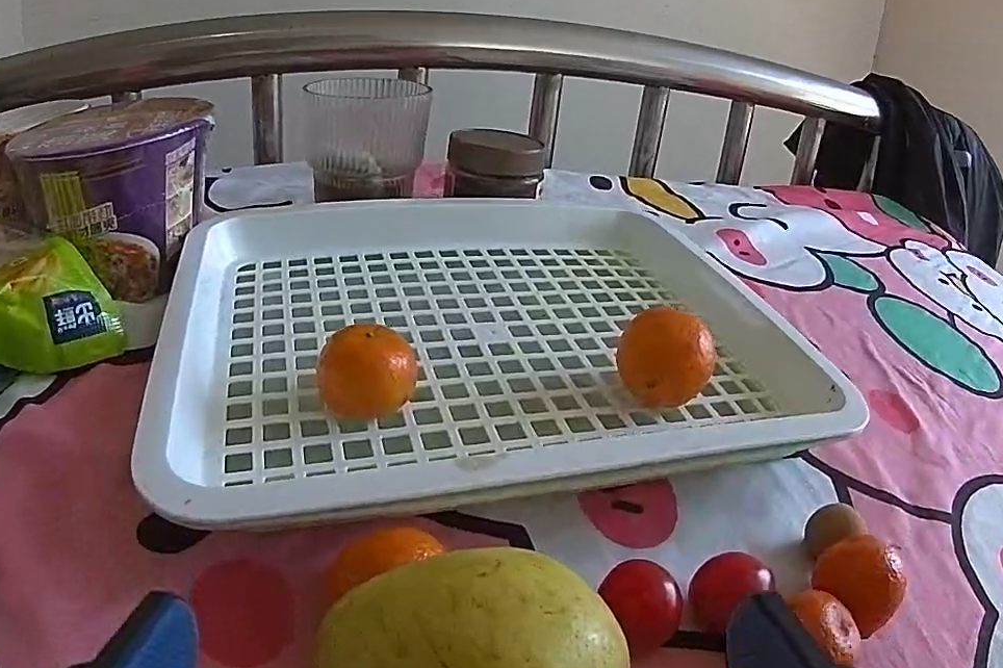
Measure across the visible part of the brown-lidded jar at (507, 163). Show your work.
True size ≈ 6.7 cm
Endpoints: (447, 162), (543, 164)
Size in the image = √((543 - 447)² + (164 - 162)²) = 96 px
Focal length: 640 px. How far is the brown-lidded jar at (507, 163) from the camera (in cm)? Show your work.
Distance from the camera = focal length × true size / size in the image = 640 × 6.7 / 96 = 44.7 cm
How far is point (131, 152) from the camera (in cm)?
28.2
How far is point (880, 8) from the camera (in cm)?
155.2
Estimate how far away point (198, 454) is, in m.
0.23
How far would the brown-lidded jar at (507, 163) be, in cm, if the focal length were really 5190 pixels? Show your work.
Distance from the camera = focal length × true size / size in the image = 5190 × 6.7 / 96 = 362.2 cm
